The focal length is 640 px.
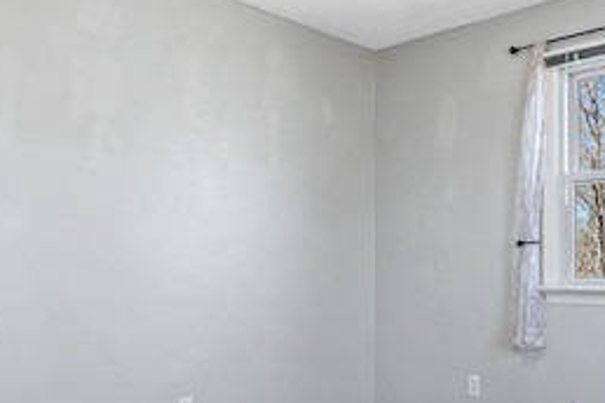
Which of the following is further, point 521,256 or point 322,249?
point 322,249

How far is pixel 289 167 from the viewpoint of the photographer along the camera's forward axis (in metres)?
3.75

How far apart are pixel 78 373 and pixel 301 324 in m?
1.17

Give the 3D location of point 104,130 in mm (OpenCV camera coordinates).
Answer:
(-798, -290, 3146)

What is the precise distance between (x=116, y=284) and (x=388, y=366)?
1683 millimetres

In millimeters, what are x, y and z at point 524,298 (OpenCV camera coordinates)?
(1147, 502, 3158)

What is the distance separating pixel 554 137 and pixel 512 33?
0.62m

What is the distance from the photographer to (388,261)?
13.2 feet

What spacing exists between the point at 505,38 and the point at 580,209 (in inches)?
40.6

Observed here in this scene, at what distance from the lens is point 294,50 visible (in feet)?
12.6

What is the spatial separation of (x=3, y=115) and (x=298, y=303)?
5.35 ft

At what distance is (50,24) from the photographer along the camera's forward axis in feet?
10.0

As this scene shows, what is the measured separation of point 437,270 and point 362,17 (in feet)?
4.87

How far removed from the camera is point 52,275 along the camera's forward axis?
297 centimetres

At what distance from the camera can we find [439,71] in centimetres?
380

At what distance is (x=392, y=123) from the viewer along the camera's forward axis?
4.05 m

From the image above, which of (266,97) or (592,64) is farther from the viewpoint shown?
(266,97)

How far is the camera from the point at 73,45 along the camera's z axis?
122 inches

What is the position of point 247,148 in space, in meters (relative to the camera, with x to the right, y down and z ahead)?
(-0.24, -0.26, 3.59)

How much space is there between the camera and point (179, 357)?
3.27 metres
